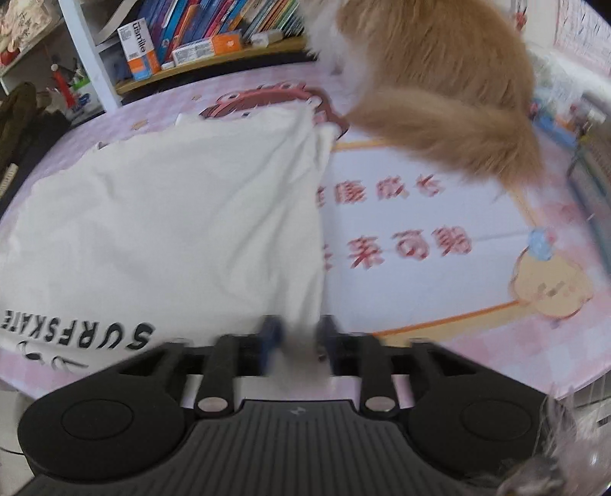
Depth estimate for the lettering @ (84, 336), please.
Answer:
It's 18.3 cm away.
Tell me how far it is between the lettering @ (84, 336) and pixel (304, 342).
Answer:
roughly 18.6 cm
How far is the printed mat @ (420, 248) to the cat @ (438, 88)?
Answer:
I'd say 19.9 cm.
